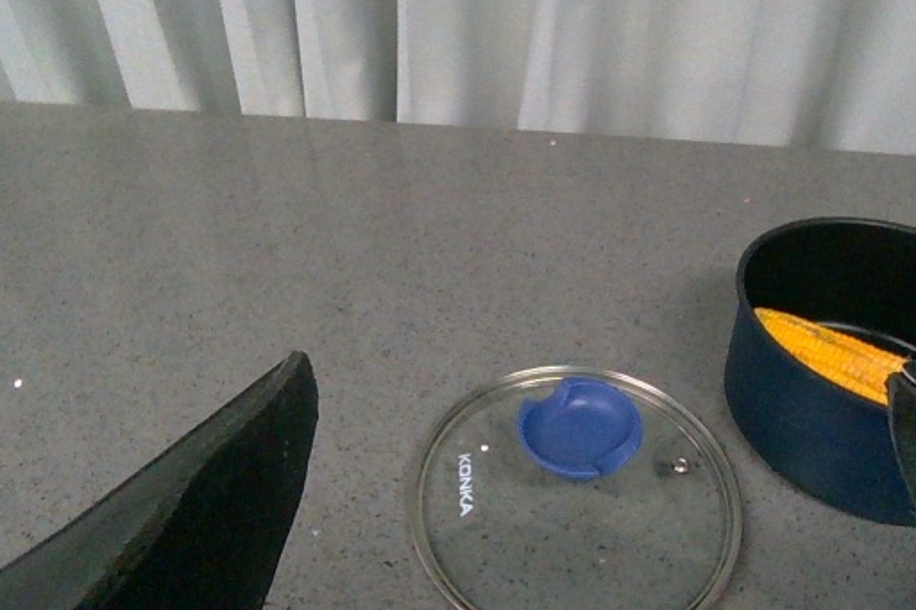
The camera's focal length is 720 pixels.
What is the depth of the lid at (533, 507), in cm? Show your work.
Physical size ≈ 16.4 cm
Edge pixels: (410, 507), (739, 507)
Size in pixels = 739 − 410 = 329 px
Distance from the camera = focal length × physical size / size in pixels = 720 × 16.4 / 329 = 35.9 cm
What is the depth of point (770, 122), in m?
0.712
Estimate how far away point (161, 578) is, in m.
0.066
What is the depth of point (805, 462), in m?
0.357
